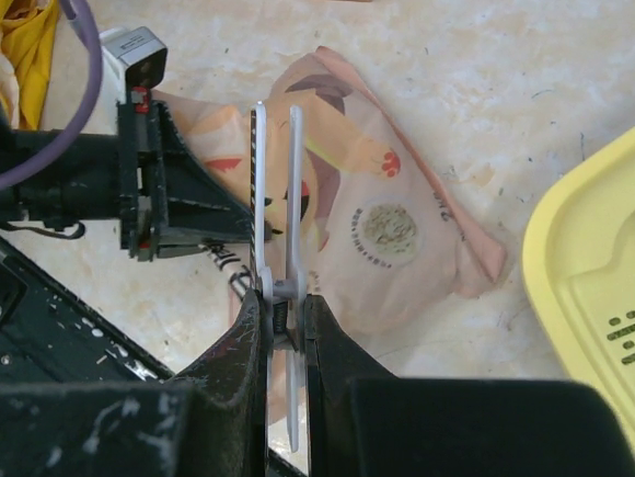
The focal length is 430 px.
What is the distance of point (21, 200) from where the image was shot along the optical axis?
0.779 feet

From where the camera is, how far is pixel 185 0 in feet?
1.51

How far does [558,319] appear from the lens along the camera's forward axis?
24.0 centimetres

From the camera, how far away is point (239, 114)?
30.9 centimetres

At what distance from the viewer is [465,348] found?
325 millimetres

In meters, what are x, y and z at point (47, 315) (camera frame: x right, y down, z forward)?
(-0.267, 0.076, 0.413)

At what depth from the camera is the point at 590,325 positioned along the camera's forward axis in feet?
0.75

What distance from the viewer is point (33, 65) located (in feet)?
1.54

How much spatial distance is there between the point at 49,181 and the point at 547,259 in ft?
0.95

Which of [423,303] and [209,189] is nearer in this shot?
[209,189]

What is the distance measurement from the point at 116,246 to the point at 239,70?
0.21 meters

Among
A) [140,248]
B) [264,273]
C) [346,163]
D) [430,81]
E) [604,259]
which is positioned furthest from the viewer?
[430,81]

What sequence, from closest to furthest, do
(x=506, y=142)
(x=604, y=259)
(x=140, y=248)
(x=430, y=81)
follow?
(x=604, y=259), (x=140, y=248), (x=506, y=142), (x=430, y=81)

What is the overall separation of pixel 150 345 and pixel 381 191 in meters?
0.25

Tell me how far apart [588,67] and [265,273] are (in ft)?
1.15

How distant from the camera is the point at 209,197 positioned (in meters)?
0.29

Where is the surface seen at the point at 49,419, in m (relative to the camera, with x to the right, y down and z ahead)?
(-0.020, 0.013, 0.031)

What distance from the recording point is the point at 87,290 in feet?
1.35

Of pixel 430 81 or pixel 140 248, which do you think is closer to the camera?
pixel 140 248

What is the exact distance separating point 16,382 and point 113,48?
0.33 meters

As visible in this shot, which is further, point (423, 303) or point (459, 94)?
point (459, 94)

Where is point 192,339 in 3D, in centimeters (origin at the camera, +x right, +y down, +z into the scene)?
(-11.1, 8.9, 37.6)

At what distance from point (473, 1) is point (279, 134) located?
0.23 metres
